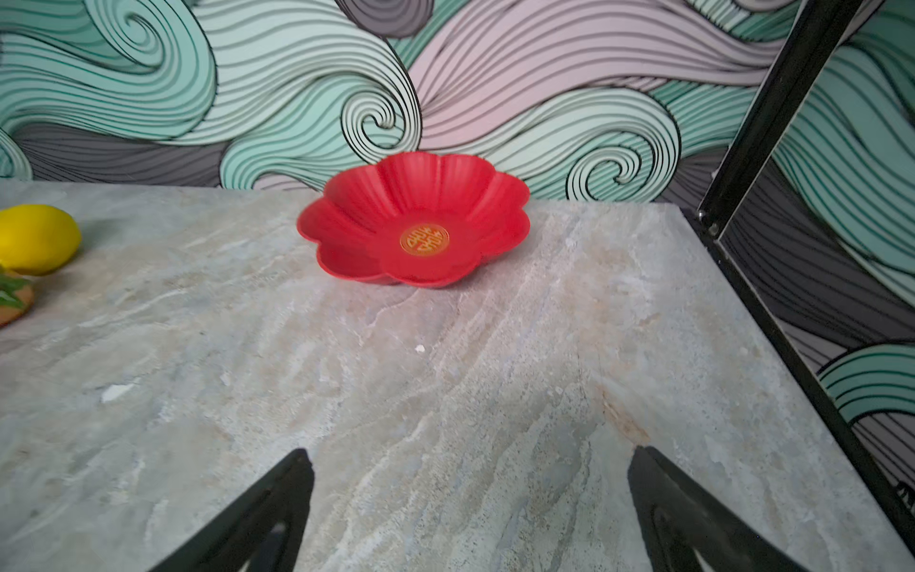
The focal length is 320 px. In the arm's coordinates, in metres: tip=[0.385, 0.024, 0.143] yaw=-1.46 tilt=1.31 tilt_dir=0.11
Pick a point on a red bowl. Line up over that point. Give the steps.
Red bowl: pixel (411, 219)
Spot straight below the gripper: (463, 567)
Gap right in the picture ≈ -0.075 m
Gap up in the picture ≈ 0.336 m
Picture right, in the arm's axes = (cos(yaw), sin(yaw)) = (cos(-1.46), sin(-1.46)) = (0.111, -0.994)
Picture up, in the arm's axes = (-sin(yaw), cos(yaw)) = (0.994, 0.111)
Move = gap right × picture right + gap up × picture up = -0.075 × (0.111, -0.994) + 0.336 × (0.994, 0.111) = (0.326, 0.112) m
New position = tip + move = (0.385, 0.024) + (0.326, 0.112) = (0.711, 0.136) m
Distance to move = √(0.326² + 0.112²) = 0.345 m
Lined up before moving (within 0.02 m)? 0.345 ≥ 0.02, so no
